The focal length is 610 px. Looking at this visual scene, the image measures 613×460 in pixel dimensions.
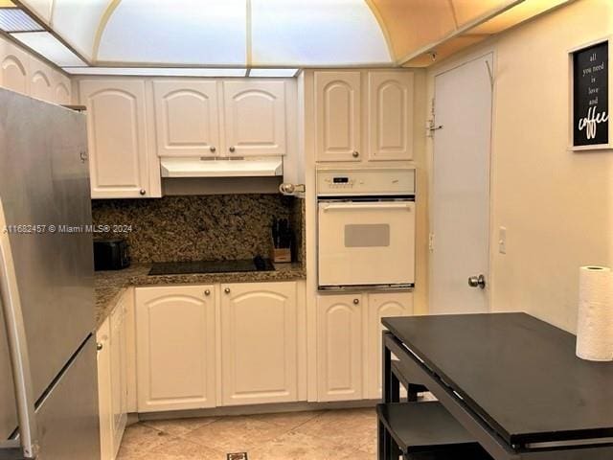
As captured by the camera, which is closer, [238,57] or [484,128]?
[484,128]

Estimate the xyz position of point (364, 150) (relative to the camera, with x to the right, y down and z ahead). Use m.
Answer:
(0.34, -0.47, 3.57)

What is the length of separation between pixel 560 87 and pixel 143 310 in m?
2.49

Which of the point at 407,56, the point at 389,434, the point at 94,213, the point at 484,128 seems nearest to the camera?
the point at 389,434

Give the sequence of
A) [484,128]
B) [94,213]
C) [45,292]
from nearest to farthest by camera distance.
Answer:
1. [45,292]
2. [484,128]
3. [94,213]

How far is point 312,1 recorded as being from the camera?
330cm

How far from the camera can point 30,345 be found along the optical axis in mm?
1382

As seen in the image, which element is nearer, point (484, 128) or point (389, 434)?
point (389, 434)

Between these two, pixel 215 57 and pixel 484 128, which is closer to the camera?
pixel 484 128

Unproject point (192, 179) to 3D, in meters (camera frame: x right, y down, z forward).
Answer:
(-0.74, -0.33, 3.93)

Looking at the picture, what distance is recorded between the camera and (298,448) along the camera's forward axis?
10.8 feet

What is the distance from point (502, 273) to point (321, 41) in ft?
5.52

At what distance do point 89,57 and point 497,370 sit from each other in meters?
2.67

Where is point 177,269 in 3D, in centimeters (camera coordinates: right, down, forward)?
(-80, 25, 375)

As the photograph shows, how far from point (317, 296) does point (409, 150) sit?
3.36 ft

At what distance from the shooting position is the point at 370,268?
3.60m

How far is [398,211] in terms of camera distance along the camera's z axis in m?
3.57

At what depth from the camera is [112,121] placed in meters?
3.60

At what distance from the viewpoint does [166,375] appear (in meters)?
3.57

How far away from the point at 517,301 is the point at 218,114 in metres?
2.09

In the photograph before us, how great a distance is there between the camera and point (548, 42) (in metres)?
2.27

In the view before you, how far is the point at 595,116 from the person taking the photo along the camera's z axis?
1983 mm

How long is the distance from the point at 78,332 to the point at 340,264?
1.94 m
